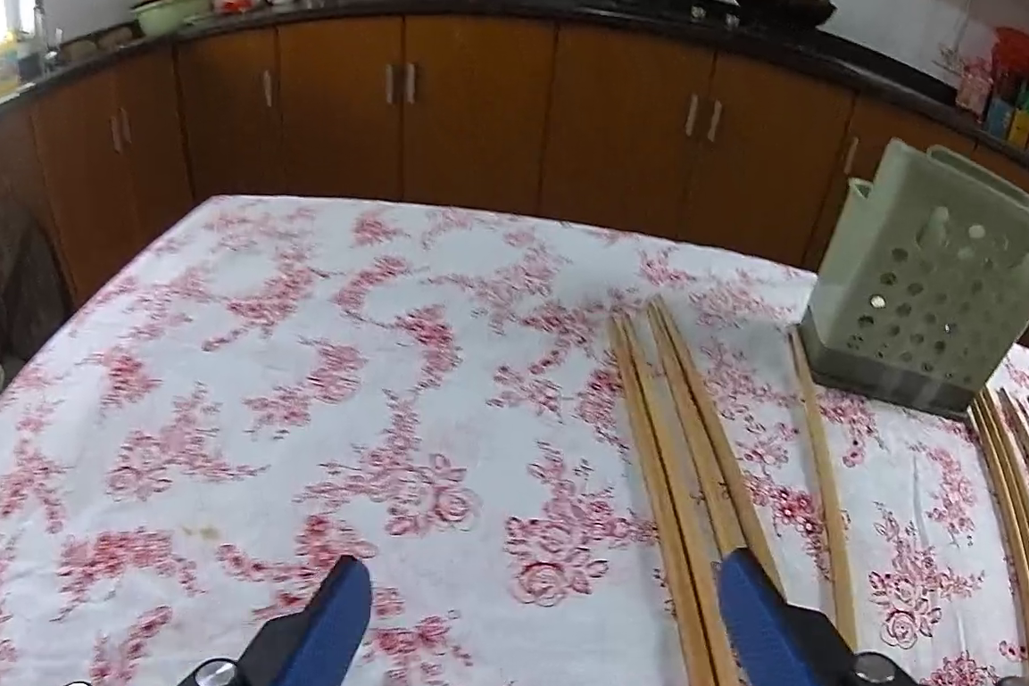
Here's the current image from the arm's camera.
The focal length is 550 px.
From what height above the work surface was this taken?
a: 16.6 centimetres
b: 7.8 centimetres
a
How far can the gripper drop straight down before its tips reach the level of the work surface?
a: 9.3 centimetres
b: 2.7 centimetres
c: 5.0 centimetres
c
